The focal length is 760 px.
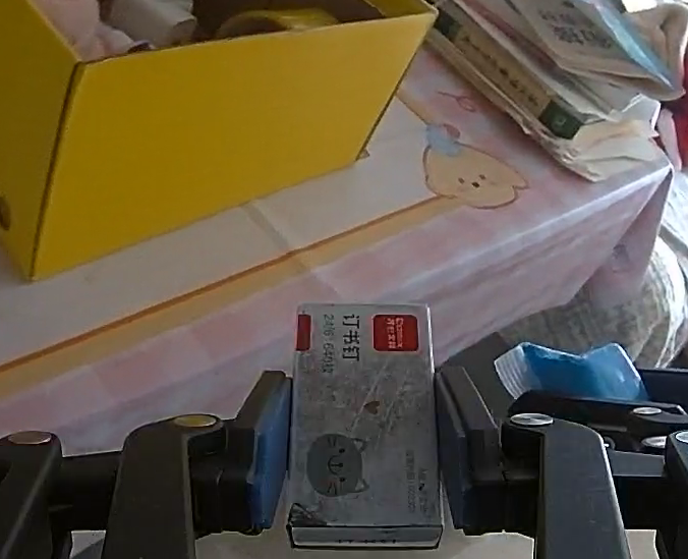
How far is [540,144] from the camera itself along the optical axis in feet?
2.064

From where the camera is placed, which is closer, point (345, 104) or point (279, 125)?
point (279, 125)

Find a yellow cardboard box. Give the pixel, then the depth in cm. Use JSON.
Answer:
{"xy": [163, 103], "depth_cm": 29.6}

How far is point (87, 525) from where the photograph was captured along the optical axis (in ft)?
0.288

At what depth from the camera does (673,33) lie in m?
1.596

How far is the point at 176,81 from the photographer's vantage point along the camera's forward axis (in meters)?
0.290

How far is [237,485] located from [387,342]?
0.147ft

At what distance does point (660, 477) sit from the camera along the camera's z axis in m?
0.091

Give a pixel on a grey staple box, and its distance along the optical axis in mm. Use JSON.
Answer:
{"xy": [364, 417], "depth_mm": 127}

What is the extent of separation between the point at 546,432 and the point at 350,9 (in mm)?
396

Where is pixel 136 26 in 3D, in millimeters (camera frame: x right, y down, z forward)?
(-130, -154, 441)

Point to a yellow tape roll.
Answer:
[282,20]

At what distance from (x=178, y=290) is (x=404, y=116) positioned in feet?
0.893

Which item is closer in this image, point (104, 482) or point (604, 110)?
point (104, 482)

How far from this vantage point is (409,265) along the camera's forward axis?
0.447 metres

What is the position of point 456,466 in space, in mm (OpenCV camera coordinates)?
(16, 27, 105)

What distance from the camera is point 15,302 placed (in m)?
0.312

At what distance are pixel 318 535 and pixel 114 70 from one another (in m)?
0.197

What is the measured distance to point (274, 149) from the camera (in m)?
0.396

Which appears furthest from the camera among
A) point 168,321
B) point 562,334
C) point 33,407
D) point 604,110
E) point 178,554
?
point 562,334
